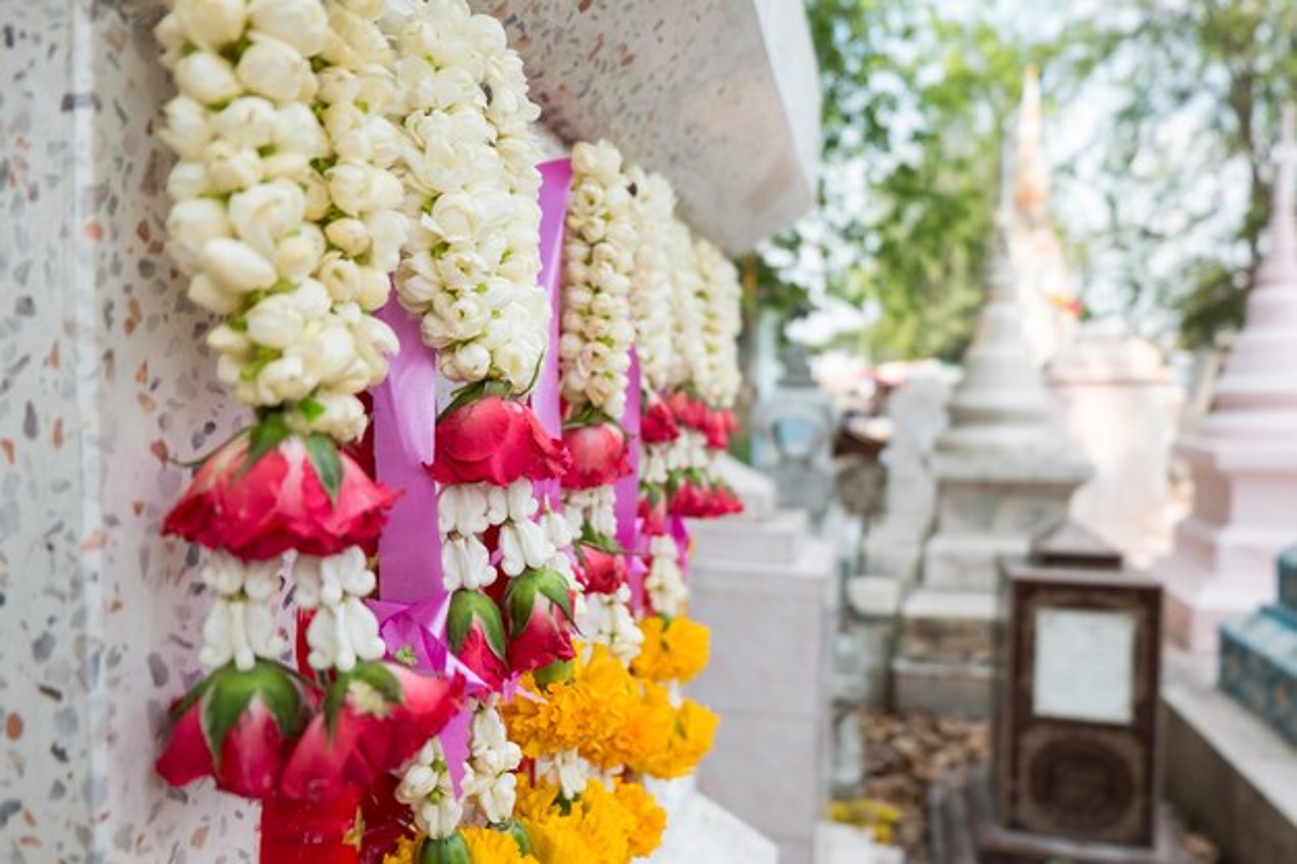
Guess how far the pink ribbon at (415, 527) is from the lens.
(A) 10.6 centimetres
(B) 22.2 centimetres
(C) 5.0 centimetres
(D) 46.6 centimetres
(D)
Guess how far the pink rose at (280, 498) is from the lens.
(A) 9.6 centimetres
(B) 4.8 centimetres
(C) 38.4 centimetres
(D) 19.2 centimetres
(C)
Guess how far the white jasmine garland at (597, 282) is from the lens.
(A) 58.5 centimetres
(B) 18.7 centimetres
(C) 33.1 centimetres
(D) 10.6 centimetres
(A)
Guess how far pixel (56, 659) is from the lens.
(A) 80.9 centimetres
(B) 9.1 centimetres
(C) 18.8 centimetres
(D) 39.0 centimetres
(D)
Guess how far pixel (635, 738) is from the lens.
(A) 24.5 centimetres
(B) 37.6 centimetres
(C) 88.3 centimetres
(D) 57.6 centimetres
(D)
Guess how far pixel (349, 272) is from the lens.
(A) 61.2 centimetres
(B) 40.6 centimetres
(B)
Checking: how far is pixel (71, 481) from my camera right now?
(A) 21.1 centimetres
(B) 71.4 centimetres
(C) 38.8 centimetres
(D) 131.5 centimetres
(C)
